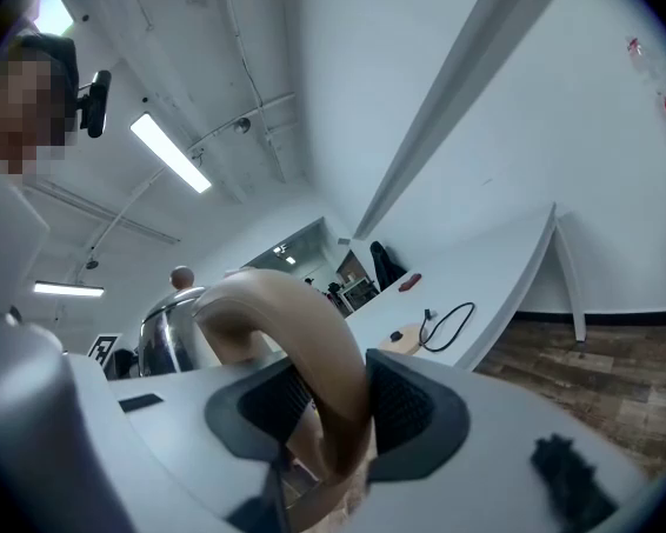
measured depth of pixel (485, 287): 0.39 m.
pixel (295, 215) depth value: 3.14 m.
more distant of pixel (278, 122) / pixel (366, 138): Pixel (278, 122).
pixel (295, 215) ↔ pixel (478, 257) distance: 2.97 m.
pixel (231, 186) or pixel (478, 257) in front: Pixel (478, 257).
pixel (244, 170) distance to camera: 2.52 m.
